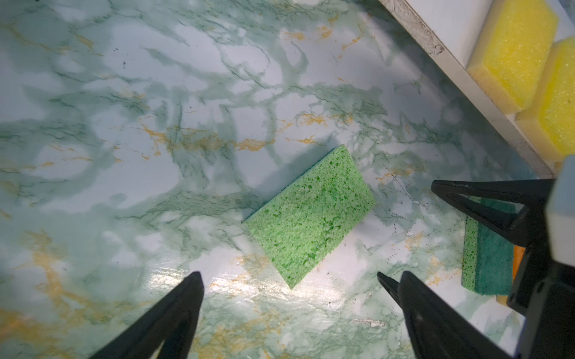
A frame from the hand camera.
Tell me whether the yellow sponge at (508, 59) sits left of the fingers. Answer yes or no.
no
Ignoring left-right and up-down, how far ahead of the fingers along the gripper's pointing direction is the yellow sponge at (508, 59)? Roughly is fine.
14 centimetres
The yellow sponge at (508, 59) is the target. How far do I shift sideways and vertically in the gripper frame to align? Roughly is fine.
right by 19 centimetres, then up by 9 centimetres
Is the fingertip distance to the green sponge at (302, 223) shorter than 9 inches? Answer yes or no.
yes
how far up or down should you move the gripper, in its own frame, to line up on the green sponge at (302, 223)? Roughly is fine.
down by 4 centimetres
